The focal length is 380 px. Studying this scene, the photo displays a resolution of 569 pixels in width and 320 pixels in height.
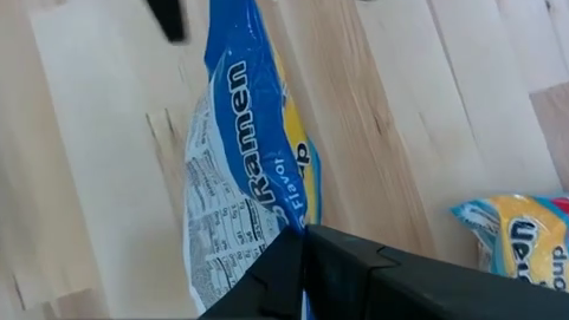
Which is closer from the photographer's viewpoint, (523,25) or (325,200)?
(325,200)

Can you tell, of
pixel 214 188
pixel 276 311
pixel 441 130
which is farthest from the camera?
pixel 441 130

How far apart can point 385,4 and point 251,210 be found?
0.173 metres

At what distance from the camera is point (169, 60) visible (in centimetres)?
20.7

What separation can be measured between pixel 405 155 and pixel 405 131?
0.013 metres

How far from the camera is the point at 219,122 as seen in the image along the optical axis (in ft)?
0.361

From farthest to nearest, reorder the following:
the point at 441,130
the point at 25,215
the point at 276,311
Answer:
the point at 441,130, the point at 25,215, the point at 276,311

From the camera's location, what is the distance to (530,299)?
5.2 centimetres

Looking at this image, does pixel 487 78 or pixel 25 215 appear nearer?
pixel 25 215

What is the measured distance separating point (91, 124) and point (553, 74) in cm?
26.4

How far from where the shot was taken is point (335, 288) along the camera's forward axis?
0.240 feet

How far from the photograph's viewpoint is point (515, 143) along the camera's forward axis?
0.739 ft

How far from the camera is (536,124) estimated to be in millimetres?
229

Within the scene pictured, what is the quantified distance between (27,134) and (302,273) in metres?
0.182

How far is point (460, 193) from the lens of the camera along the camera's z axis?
0.712 ft

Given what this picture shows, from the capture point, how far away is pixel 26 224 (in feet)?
0.607

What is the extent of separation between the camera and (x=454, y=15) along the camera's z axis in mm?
232

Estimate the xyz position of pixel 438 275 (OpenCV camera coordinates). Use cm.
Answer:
(2.5, 1.9, 6.2)

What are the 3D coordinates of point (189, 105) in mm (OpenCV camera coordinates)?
(-51, -29, 204)

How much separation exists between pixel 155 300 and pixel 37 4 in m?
0.170

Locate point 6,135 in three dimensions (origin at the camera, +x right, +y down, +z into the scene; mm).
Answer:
(-144, -13, 190)

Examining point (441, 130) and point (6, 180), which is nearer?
point (6, 180)

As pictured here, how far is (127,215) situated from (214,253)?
9.5cm
